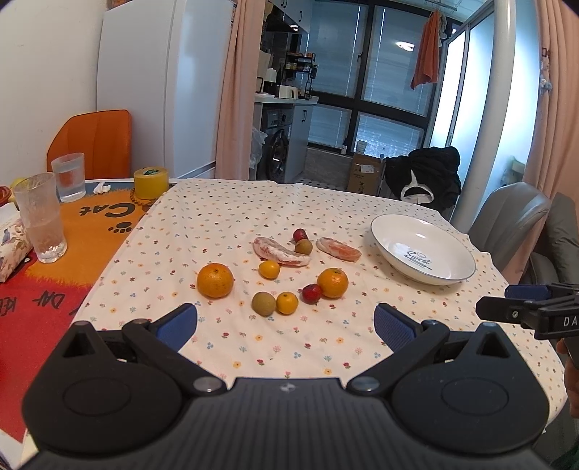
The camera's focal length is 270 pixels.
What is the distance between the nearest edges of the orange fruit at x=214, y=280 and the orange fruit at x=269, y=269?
0.048m.
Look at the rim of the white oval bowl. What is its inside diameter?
0.196m.
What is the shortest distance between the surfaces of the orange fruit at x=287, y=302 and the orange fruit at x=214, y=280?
0.055m.
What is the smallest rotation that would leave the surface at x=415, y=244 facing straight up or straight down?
11 degrees.
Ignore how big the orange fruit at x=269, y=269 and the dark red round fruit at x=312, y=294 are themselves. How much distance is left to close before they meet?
0.046m.
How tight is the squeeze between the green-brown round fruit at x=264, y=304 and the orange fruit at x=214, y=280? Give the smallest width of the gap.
0.031m.
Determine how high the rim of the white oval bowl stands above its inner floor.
0.032m.
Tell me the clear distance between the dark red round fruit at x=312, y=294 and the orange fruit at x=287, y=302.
0.016m.
